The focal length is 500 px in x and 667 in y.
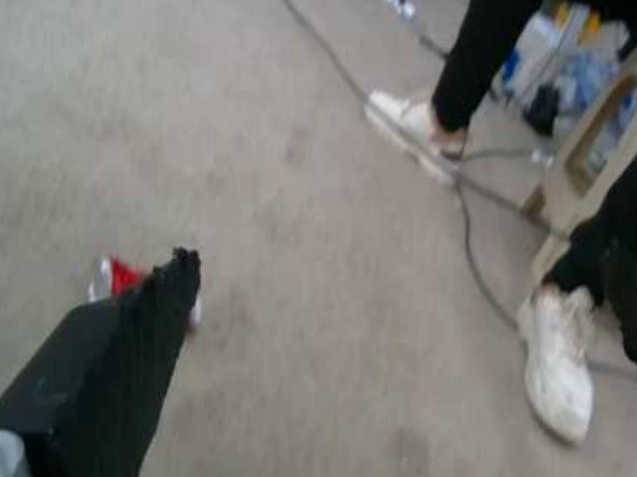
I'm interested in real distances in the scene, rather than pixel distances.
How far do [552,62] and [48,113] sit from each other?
7.111 feet

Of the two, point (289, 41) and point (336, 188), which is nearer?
point (336, 188)

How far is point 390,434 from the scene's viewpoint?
659 mm

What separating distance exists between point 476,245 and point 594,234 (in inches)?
12.83

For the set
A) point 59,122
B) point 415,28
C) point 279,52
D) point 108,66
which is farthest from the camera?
point 415,28

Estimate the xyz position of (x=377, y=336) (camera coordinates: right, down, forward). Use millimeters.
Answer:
(94, 117, 784)

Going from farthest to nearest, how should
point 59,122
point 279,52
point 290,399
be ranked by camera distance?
point 279,52 > point 59,122 > point 290,399

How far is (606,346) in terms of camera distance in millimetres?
1094

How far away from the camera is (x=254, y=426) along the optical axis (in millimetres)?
583

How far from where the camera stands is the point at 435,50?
2.263 m

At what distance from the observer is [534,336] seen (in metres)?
0.896

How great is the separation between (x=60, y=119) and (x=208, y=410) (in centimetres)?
45.1

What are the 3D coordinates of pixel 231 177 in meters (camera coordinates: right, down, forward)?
(-0.149, -0.079, 0.902)

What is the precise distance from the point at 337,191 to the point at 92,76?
0.467 metres

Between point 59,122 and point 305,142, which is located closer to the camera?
point 59,122

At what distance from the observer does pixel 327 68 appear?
148.6cm

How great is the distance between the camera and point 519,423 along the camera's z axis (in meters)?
0.789

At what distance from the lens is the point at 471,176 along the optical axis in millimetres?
1449

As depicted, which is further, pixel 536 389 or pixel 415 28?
pixel 415 28

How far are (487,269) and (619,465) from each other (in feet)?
1.301

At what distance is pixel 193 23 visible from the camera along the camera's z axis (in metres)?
1.267

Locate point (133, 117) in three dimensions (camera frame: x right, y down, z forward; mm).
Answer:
(-313, -154, 894)

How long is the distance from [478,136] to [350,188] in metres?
0.873
